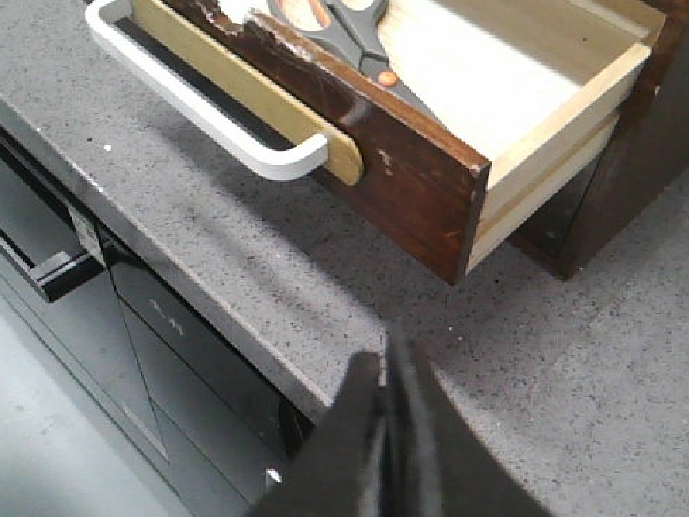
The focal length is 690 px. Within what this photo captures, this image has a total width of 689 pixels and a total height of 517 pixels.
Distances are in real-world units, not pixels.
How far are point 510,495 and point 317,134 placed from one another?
0.840ft

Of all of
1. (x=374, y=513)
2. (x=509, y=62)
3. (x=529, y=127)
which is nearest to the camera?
(x=374, y=513)

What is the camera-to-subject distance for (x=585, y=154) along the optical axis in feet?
1.138

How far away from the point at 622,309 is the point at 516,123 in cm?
15.5

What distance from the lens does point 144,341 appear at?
73.0 cm

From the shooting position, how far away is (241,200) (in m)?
0.489

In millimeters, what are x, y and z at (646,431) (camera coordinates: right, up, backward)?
(170, -97, -394)

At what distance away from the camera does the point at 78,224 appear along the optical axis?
2.168 feet

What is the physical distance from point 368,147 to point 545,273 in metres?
0.211

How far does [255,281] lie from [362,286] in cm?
6.8

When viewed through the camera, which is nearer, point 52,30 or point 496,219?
point 496,219

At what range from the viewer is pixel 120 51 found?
13.65 inches

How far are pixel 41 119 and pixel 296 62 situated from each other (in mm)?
311

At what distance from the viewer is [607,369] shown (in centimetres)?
41.7

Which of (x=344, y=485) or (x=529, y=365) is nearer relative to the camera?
(x=344, y=485)

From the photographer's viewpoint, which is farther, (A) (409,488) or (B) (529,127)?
(B) (529,127)

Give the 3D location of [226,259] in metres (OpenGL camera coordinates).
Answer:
(-0.077, -0.001, -0.458)

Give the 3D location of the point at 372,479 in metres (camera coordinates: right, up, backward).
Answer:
(0.003, -0.024, -0.079)

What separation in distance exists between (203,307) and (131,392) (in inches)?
21.20

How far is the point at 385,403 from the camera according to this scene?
9.4cm

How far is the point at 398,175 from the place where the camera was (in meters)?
0.295

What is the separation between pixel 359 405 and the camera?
0.307ft

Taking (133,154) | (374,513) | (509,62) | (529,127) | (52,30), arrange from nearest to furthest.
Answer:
(374,513), (529,127), (509,62), (133,154), (52,30)
